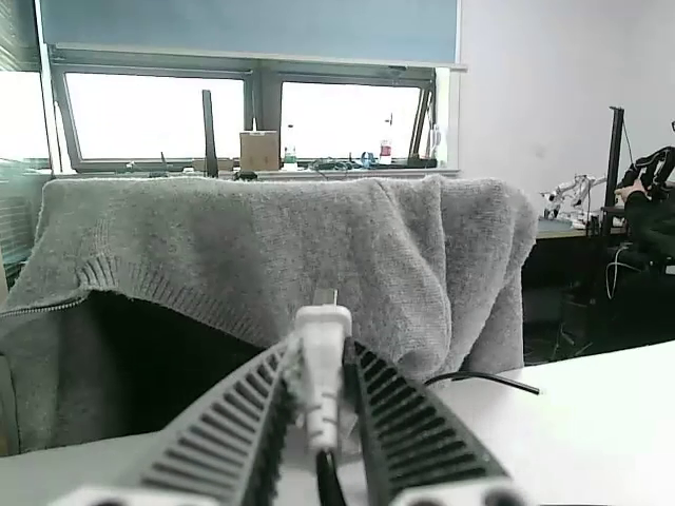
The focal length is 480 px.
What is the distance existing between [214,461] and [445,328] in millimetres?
332

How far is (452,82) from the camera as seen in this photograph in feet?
6.762

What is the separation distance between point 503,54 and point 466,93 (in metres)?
0.222

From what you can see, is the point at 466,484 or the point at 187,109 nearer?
the point at 466,484

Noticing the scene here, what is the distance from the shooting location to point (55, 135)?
174.4 cm

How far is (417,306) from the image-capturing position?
1.246 feet

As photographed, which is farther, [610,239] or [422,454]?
[610,239]

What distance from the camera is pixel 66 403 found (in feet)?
1.516

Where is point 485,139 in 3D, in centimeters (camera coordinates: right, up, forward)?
(71.0, 48.7, 216.0)

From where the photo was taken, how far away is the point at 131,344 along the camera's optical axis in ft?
1.563

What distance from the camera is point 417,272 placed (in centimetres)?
38.0

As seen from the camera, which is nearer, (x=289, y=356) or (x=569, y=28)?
(x=289, y=356)

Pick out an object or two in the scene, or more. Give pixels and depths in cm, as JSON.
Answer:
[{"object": "small white plug", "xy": [320, 327], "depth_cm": 12.4}]

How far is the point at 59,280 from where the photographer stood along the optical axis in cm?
38.3

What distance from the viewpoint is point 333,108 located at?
6.781 ft

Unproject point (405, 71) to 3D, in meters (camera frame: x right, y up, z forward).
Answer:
(0.333, 0.755, 2.053)

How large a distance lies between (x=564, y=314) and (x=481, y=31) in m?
1.257

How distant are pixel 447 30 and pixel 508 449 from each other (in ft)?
6.326
